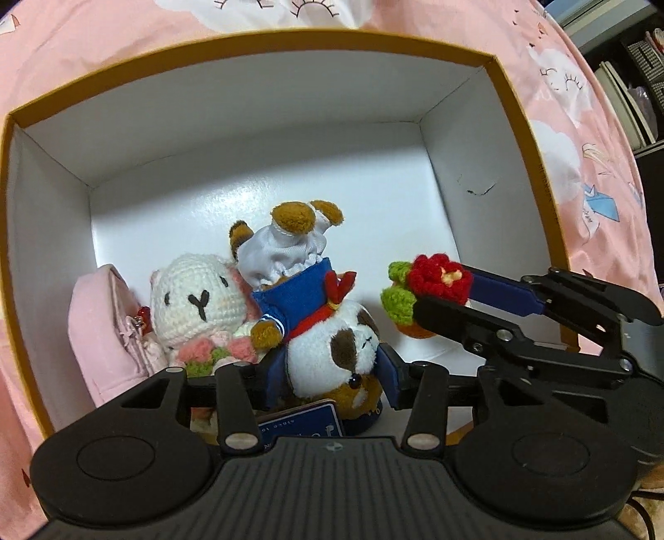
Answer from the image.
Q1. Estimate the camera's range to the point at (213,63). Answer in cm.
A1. around 12.0 cm

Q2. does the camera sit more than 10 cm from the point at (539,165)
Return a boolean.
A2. true

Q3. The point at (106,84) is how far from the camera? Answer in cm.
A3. around 9.6 cm

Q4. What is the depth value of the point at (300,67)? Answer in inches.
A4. around 5.8 in

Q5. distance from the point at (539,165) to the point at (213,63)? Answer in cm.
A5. around 20.8 cm

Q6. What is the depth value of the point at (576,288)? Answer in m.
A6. around 0.136 m

